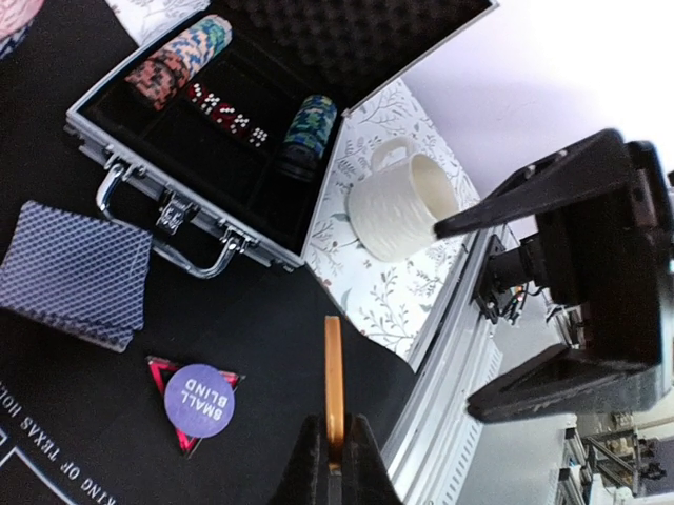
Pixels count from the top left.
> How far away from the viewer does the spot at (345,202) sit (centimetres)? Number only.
38.2
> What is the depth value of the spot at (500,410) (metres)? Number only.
0.108
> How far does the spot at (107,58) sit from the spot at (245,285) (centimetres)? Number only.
23.6
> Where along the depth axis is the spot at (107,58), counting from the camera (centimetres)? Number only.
24.1
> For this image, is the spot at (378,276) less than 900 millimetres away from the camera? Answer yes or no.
yes
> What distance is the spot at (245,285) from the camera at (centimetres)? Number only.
26.5
